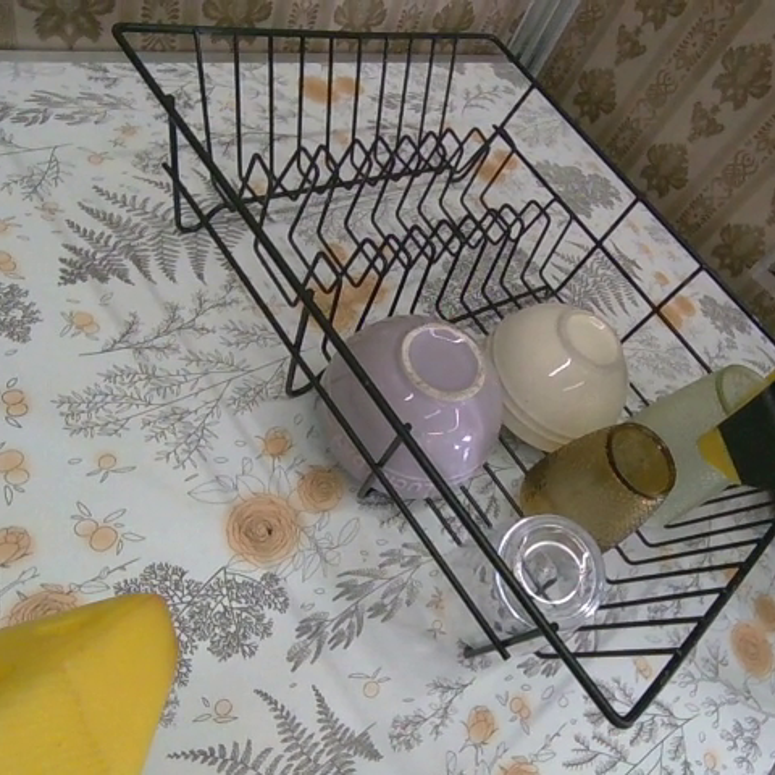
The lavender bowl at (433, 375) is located 25.6 centimetres from the end effector's fingertips.
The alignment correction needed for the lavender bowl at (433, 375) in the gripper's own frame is 2.5 centimetres to the left and 7.3 centimetres down.
